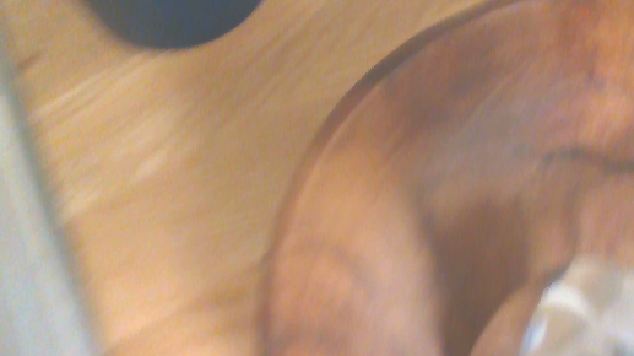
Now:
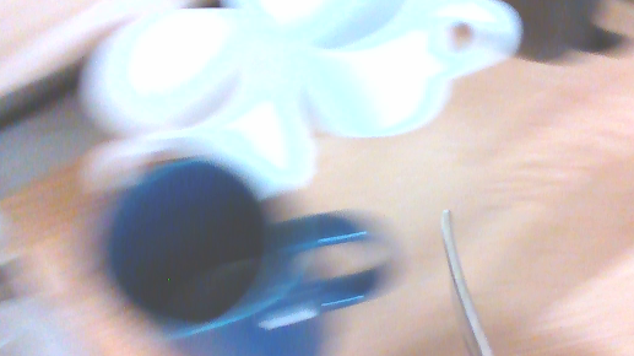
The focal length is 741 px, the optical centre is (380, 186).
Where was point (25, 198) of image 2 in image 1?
out of view
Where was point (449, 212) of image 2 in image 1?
out of view
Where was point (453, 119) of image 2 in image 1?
out of view
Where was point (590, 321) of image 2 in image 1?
out of view
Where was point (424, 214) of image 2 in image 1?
out of view
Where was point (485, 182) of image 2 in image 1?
out of view
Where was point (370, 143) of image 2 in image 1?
out of view
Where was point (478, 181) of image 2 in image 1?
out of view
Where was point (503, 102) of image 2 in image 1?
out of view
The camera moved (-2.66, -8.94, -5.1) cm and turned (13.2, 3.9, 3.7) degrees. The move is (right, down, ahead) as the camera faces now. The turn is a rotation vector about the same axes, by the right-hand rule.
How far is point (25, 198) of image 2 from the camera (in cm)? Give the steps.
Same point in image 1: out of view, so can't triangulate
Depth ≈ 40.6 cm
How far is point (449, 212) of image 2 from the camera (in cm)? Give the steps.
Same point in image 1: out of view, so can't triangulate
Depth ≈ 37.2 cm
